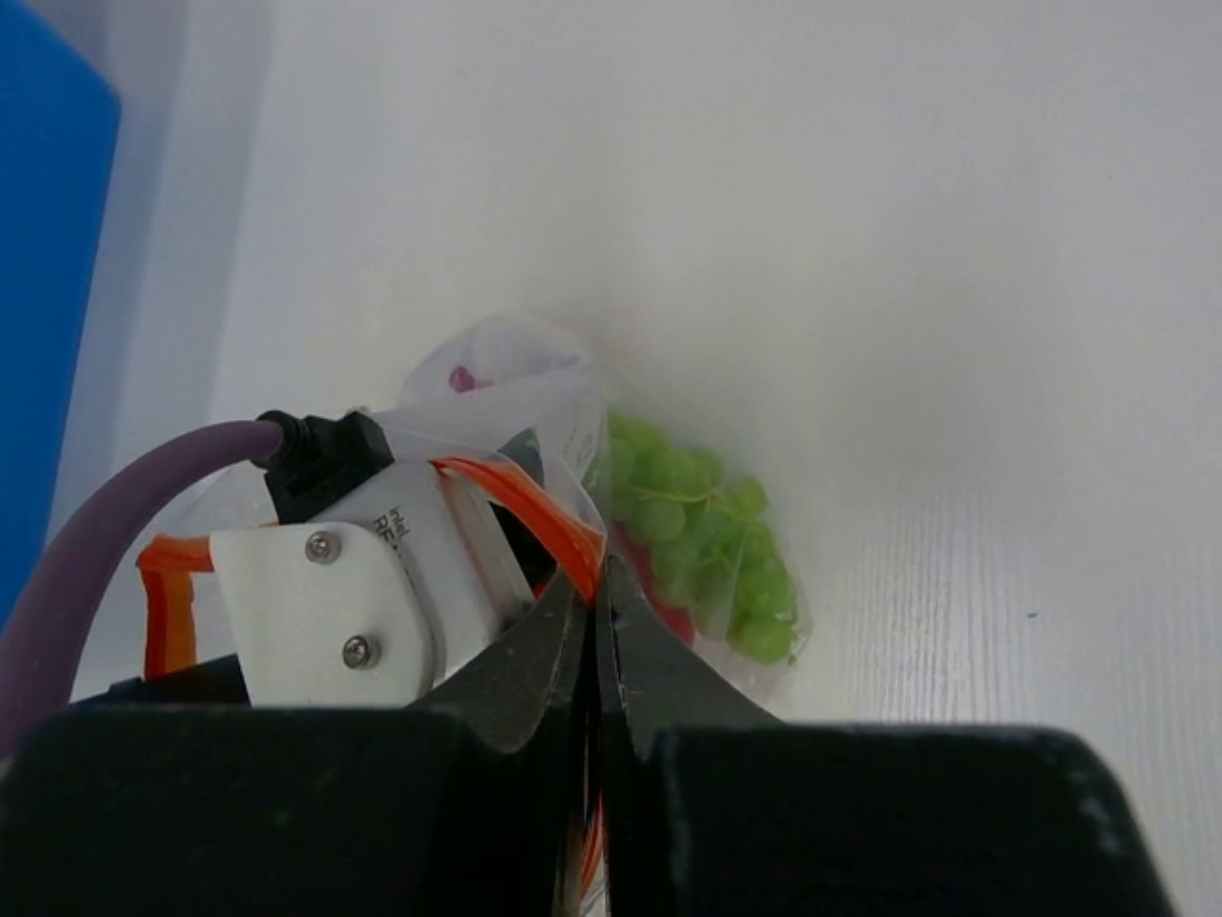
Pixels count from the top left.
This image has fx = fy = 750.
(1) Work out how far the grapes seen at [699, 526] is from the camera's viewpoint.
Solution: Approx. 31.3 cm.
